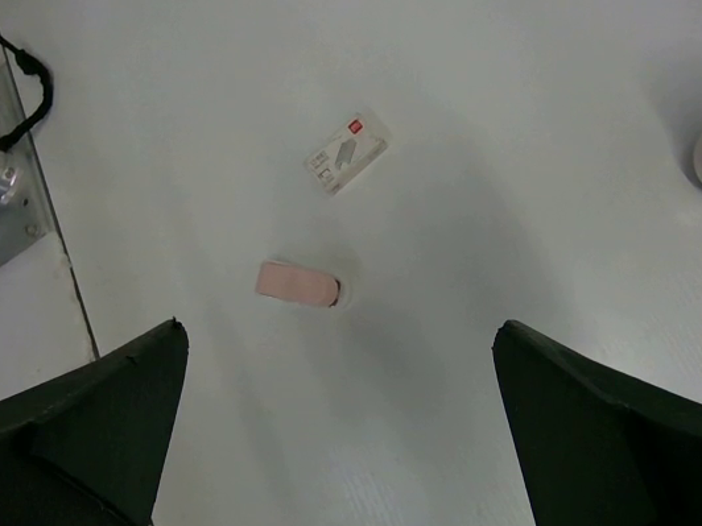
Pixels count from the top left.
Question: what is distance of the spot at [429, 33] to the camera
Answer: 14.8 in

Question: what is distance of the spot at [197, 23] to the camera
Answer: 17.6 in

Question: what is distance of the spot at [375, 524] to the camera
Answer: 13.3 in

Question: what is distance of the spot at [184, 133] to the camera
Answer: 17.1 in

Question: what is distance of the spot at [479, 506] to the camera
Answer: 12.6 in

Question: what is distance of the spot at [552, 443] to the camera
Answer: 4.3 in

